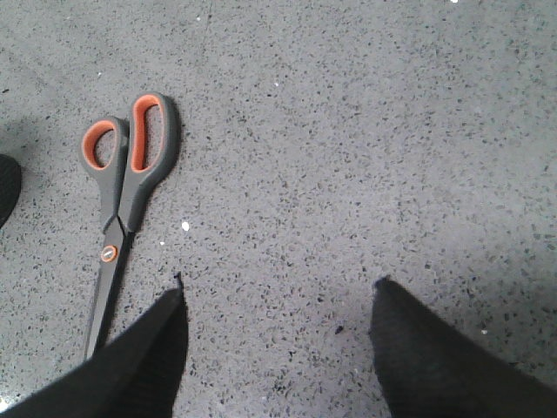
Prompt: What distance separates the scissors at (126, 182) from the camera? Answer in a sentence.
Response: The scene depth at the scissors at (126, 182) is 285 mm.

Prompt: Sideways, where's the scissors at (126, 182) compared to the fingertips? Answer in a sentence.
Response: Taken left-right from the claw, the scissors at (126, 182) are located 102 mm left.

